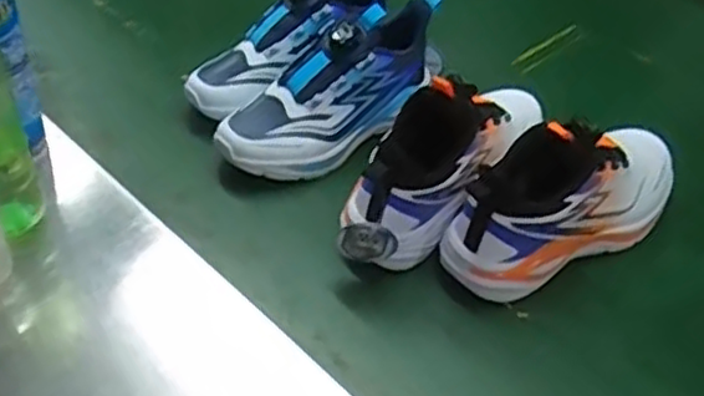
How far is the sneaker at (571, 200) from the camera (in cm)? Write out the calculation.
Edges: (438, 254), (668, 145)
Real size parallel to the image plane ≈ 21.4 cm
Size in pixels = √((668 - 438)² + (254 - 145)²) = 255 px
Focal length ≈ 790 px
Distance = focal length × real size / size in pixels = 790 × 21.4 / 255 = 66.3 cm
